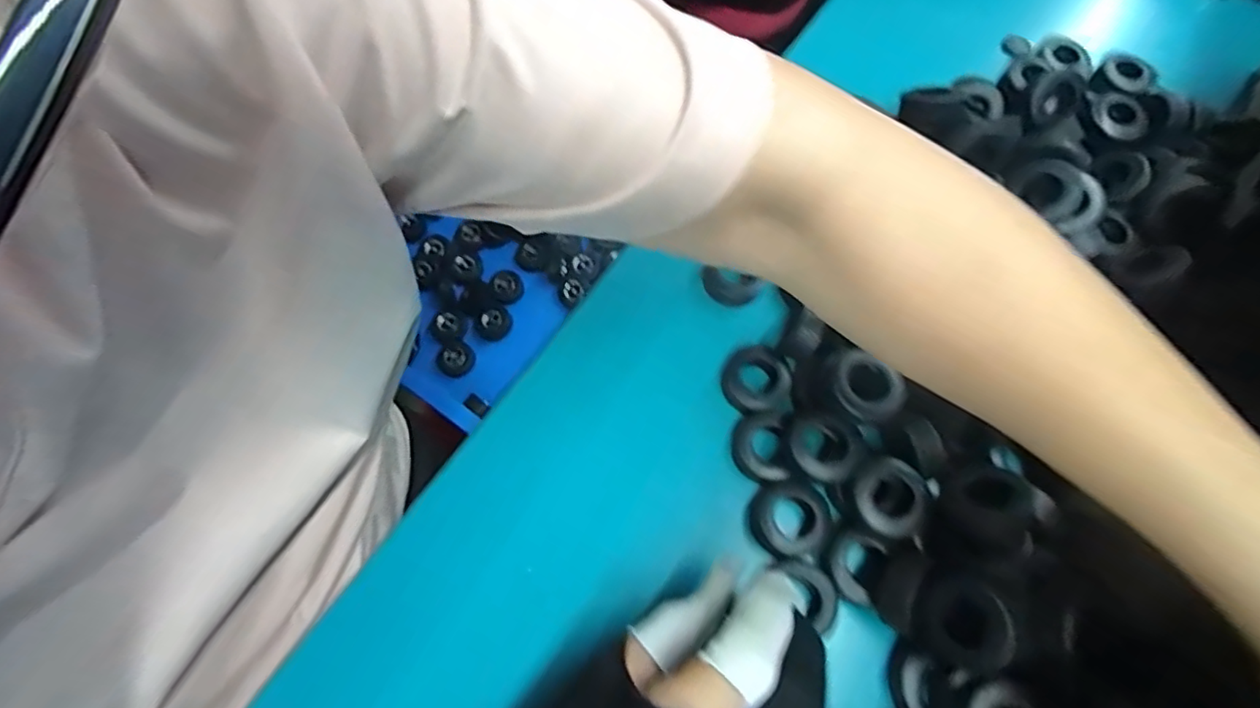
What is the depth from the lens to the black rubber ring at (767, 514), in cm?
29.5
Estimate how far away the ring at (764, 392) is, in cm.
32.6
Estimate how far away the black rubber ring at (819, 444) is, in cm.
29.4
